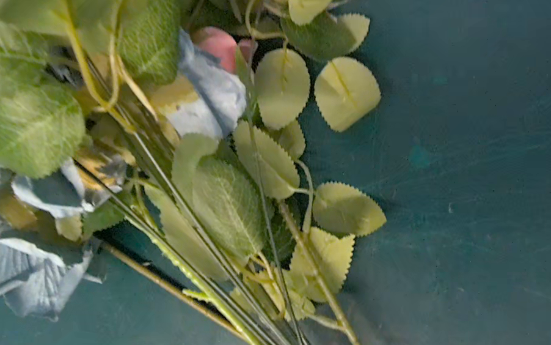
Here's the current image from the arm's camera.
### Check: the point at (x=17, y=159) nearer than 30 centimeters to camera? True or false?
True.

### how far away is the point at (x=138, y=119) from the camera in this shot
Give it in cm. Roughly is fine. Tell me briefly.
The depth of the point at (x=138, y=119) is 18 centimeters.

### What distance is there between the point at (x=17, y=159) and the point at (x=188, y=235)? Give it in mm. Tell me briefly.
The point at (x=17, y=159) and the point at (x=188, y=235) are 74 millimeters apart.

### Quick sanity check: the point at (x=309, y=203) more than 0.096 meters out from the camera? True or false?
True.

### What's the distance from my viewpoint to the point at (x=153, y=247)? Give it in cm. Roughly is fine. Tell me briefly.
The z-distance from the camera to the point at (x=153, y=247) is 27 centimeters.

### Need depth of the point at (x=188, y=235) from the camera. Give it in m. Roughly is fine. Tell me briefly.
The z-distance from the camera to the point at (x=188, y=235) is 0.21 meters.

